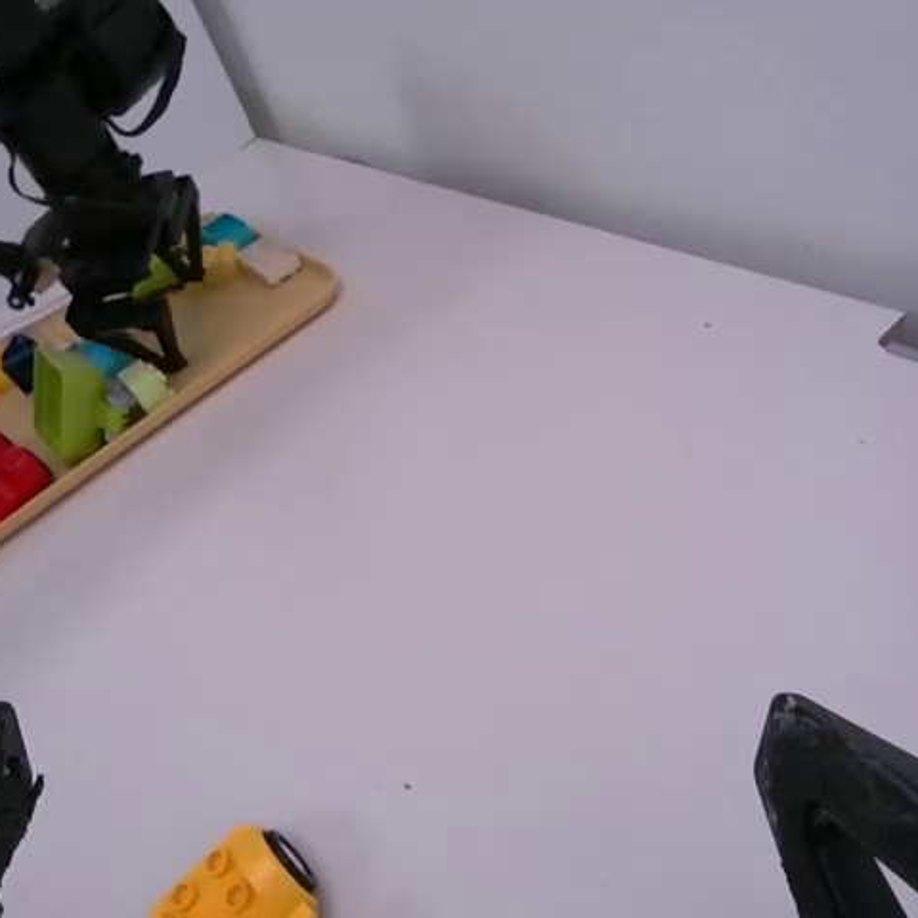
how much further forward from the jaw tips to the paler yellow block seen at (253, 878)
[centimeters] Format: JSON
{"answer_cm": 10.3}
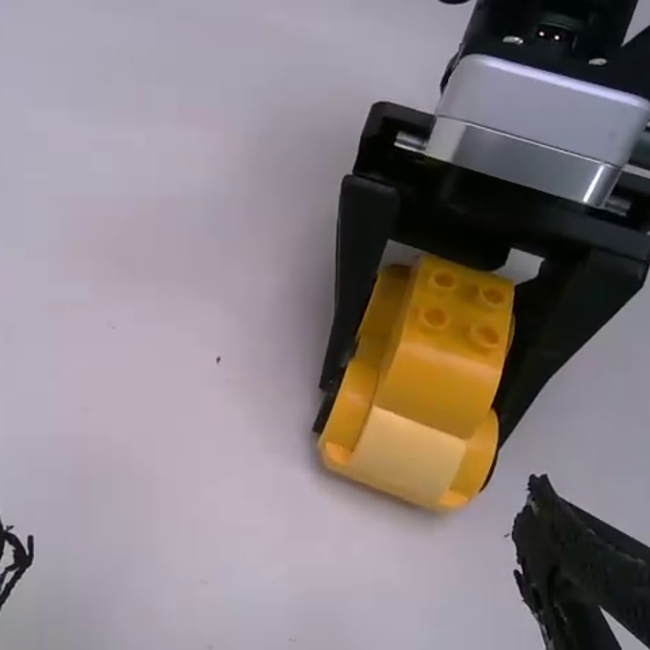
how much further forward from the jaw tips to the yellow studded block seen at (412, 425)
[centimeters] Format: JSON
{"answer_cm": 6.9}
